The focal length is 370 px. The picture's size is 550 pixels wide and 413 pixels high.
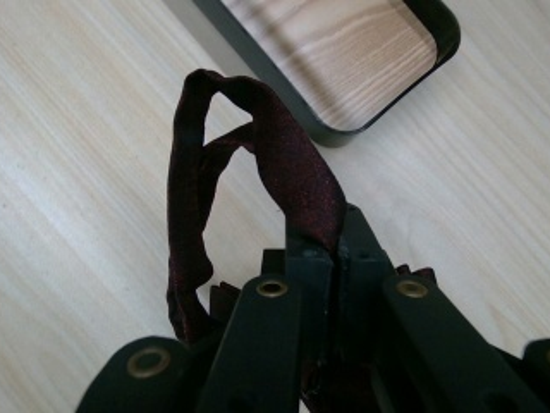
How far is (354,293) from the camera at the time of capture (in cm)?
7.9

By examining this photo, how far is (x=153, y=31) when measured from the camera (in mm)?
216

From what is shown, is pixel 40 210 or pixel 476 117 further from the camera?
pixel 476 117

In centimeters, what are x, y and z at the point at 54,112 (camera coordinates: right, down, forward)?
(-12.0, -5.1, 20.6)

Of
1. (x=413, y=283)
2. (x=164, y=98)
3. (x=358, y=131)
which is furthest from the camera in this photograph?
(x=164, y=98)

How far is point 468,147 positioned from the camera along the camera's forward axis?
224 millimetres

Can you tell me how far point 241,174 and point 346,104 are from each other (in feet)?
0.237

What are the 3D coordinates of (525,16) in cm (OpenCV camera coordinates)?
(16.4, -12.5, 23.8)

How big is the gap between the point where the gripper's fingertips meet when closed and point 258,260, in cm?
9.8

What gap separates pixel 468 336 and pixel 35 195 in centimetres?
21.3

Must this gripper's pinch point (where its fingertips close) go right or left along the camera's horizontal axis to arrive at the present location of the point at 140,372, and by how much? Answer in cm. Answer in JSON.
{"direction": "left", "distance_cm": 3.3}

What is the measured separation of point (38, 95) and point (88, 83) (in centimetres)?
2.7

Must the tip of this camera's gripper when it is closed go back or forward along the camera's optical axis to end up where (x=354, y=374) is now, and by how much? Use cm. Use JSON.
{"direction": "back", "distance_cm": 2.7}

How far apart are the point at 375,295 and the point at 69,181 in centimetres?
18.3

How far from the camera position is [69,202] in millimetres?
201

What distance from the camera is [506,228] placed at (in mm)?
220

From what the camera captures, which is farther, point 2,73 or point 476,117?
point 476,117

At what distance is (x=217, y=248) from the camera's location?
20.5cm

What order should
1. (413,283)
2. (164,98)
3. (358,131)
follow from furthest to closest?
(164,98), (358,131), (413,283)

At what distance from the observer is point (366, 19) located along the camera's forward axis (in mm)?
219

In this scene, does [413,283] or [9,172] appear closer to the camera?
[413,283]

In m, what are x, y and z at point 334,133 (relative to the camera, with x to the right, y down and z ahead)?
(0.030, -0.037, 0.188)

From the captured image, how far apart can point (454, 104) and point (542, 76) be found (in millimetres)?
65

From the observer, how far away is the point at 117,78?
211mm

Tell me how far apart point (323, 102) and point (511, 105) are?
12.3cm

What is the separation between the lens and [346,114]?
21.2cm

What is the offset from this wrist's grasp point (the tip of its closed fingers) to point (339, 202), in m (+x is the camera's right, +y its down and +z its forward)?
(0.004, -0.010, -0.018)
